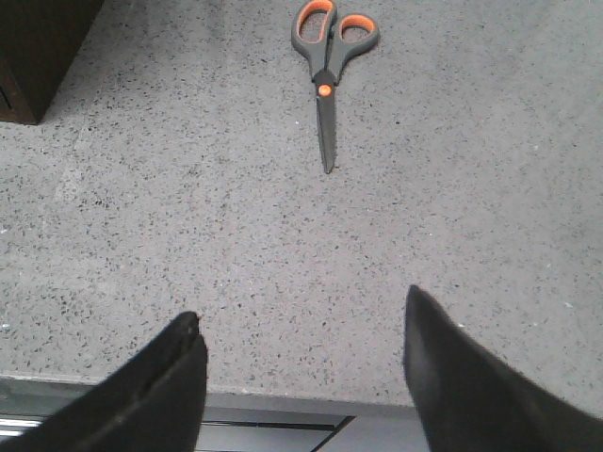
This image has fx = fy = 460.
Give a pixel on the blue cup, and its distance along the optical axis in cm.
I can't see the blue cup here.

